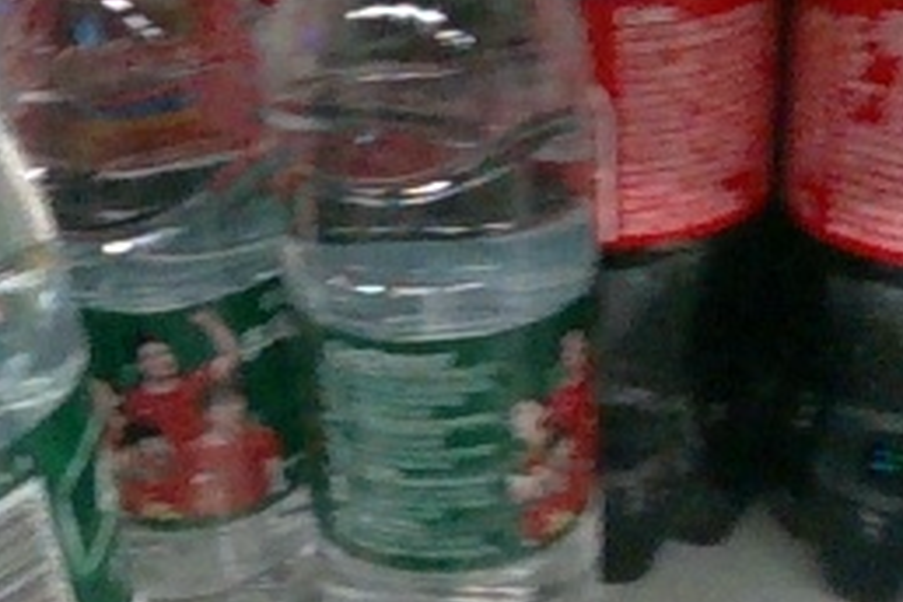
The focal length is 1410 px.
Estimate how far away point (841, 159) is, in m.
0.30
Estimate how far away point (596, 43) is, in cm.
29.0
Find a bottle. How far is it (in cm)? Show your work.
Pixel: (432, 61)
Edge pixels: (291, 238), (591, 211)
Size in pixels = sqrt((591 - 291)^2 + (238 - 211)^2) = 301 px
Actual size ≈ 5.6 cm
Distance from the camera = focal length * actual size / size in pixels = 1410 * 5.6 / 301 = 26.2 cm
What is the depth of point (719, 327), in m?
0.33
